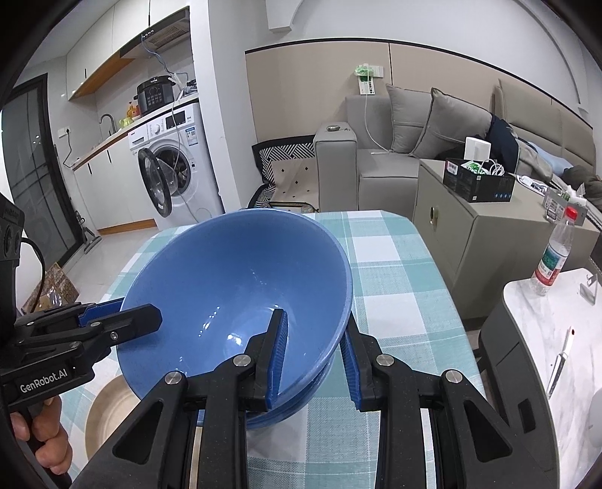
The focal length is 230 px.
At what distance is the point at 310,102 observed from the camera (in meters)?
1.37

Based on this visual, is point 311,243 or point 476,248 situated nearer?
point 311,243

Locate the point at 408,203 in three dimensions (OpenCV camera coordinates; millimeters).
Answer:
(451, -268, 998)

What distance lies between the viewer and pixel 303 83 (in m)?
1.28

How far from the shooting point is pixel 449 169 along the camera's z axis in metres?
0.47

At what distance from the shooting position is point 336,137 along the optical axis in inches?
35.56

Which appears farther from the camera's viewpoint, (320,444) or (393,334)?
(393,334)

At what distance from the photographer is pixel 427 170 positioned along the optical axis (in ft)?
2.18

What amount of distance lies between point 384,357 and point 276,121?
180.3 cm

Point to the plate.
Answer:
(109, 410)

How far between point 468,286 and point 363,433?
0.51m

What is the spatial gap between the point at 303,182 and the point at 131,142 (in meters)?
1.39

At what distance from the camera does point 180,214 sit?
54.86 inches

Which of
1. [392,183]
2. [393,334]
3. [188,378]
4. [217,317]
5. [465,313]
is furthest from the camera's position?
[392,183]

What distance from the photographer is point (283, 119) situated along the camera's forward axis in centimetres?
148.0

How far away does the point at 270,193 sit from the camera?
1749 millimetres

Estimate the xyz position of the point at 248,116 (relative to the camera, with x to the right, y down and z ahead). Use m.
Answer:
(-0.459, -1.034, 1.376)

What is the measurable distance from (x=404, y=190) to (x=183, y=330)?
3.371ft

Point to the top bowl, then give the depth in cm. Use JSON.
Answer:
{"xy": [233, 282], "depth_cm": 19.9}
